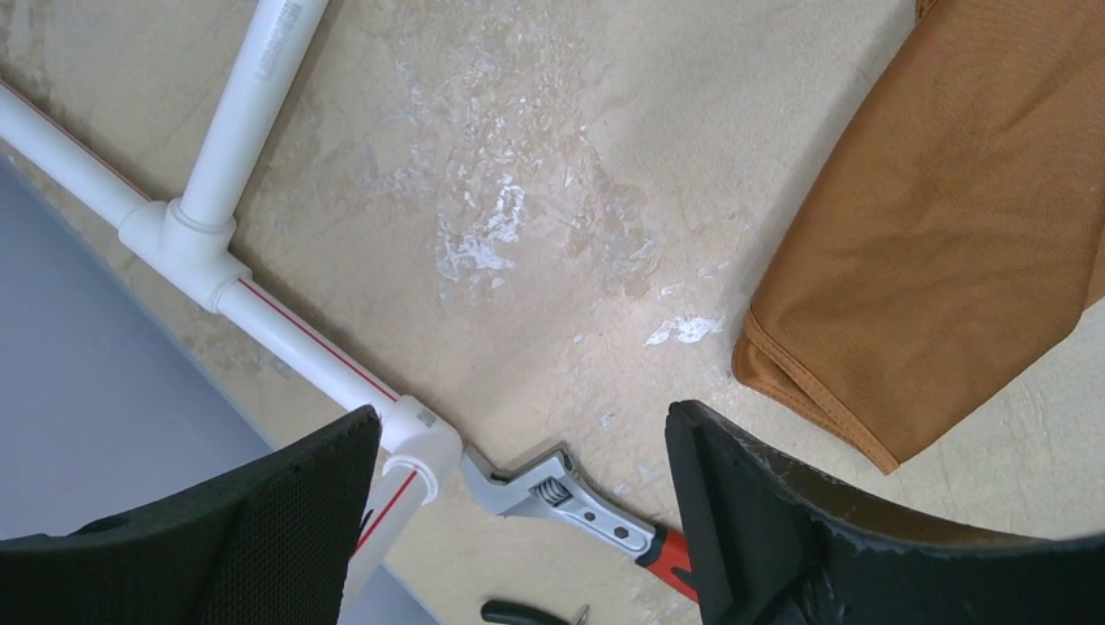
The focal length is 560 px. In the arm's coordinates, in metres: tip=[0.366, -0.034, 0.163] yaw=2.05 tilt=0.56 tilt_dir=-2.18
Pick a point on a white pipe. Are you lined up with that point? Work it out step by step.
White pipe: at (254, 110)
Spot straight below the gripper: (625, 272)
Offset right in the image ≈ -0.184 m
Offset up in the image ≈ 0.078 m
Image right, in the arm's axes = (cos(yaw), sin(yaw)) = (cos(2.05), sin(2.05)) = (-0.461, 0.887)
Image up, in the arm's axes = (-sin(yaw), cos(yaw)) = (-0.887, -0.461)
Move = offset right * image right + offset up * image up = -0.184 * (-0.461, 0.887) + 0.078 * (-0.887, -0.461) = (0.016, -0.199) m
Target = tip + move = (0.366, -0.034) + (0.016, -0.199) = (0.382, -0.233) m
Distance to move = sqrt(0.016^2 + (-0.199)^2) = 0.200 m
Lined up (within 0.02 m)? 0.200 >= 0.02, so no
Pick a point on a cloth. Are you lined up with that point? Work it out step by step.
Cloth: at (933, 276)
Spot straight below the gripper: (625, 272)
Offset right in the image ≈ 0.132 m
Offset up in the image ≈ 0.013 m
Image right, in the arm's axes = (cos(yaw), sin(yaw)) = (cos(2.05), sin(2.05)) = (-0.461, 0.887)
Image up, in the arm's axes = (-sin(yaw), cos(yaw)) = (-0.887, -0.461)
Move = offset right * image right + offset up * image up = 0.132 * (-0.461, 0.887) + 0.013 * (-0.887, -0.461) = (-0.072, 0.111) m
Target = tip + move = (0.366, -0.034) + (-0.072, 0.111) = (0.294, 0.077) m
Distance to move = sqrt((-0.072)^2 + 0.111^2) = 0.132 m
Lined up (within 0.02 m)? 0.132 >= 0.02, so no
